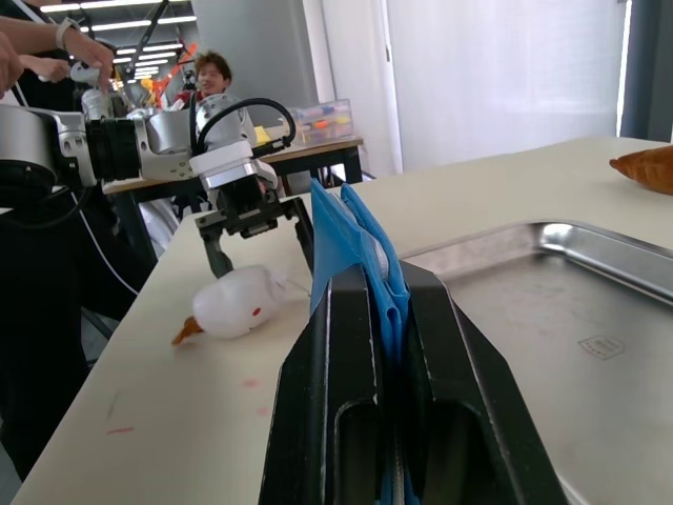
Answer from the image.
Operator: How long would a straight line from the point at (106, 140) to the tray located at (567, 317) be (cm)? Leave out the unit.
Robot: 41.3
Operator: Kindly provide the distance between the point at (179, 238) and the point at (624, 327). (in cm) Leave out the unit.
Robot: 55.6
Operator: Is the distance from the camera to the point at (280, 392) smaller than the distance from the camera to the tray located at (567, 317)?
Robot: Yes.
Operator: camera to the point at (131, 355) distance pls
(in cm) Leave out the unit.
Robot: 33.3
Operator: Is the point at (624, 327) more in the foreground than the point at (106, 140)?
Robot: Yes.
